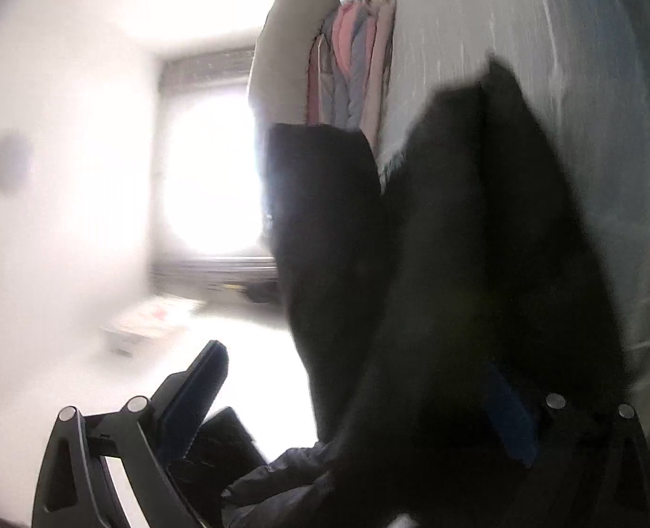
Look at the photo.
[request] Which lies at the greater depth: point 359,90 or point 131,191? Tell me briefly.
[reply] Looks like point 131,191.
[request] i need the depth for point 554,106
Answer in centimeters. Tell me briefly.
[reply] Somewhere near 12.1 centimeters.
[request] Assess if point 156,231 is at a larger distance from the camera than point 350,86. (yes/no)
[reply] yes
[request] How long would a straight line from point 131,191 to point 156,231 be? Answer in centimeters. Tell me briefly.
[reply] Best guess: 57.2 centimeters.
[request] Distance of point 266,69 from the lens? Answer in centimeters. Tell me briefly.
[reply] 66.7 centimeters, roughly.
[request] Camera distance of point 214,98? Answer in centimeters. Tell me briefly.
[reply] Roughly 237.7 centimeters from the viewpoint.
